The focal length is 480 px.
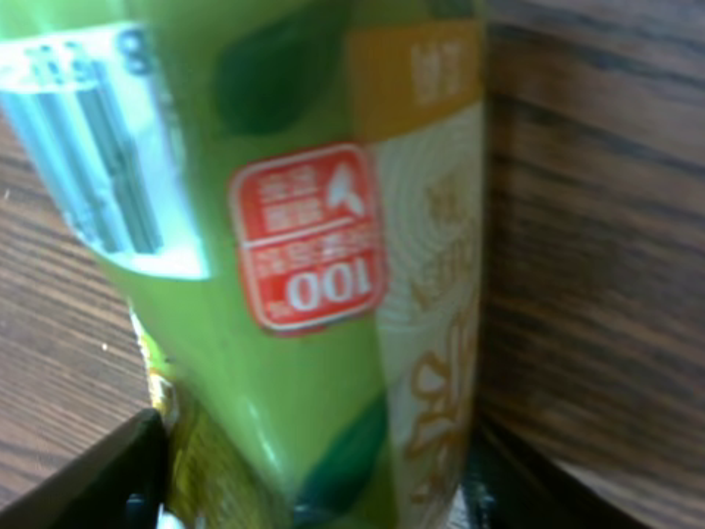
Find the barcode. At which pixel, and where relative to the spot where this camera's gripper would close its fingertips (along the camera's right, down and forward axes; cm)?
[88,162], offset (-2.3, -4.6, -4.1)

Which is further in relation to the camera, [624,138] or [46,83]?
[624,138]

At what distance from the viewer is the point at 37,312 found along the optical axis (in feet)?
0.404

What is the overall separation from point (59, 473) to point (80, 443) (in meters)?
0.087

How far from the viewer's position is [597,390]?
0.090 metres

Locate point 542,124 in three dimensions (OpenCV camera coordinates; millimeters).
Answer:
(30, -22, 78)

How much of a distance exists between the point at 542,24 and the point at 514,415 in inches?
2.74

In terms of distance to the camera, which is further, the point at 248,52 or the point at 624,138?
the point at 624,138

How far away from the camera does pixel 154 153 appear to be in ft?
0.167

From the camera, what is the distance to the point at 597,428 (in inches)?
3.65

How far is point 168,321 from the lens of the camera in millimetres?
61

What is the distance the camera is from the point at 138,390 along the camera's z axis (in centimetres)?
12.2

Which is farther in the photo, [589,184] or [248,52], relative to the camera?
[589,184]

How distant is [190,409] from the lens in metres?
0.072

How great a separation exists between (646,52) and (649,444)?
0.067 metres

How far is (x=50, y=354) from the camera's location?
127mm

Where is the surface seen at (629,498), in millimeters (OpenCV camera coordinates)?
(53, 45, 96)
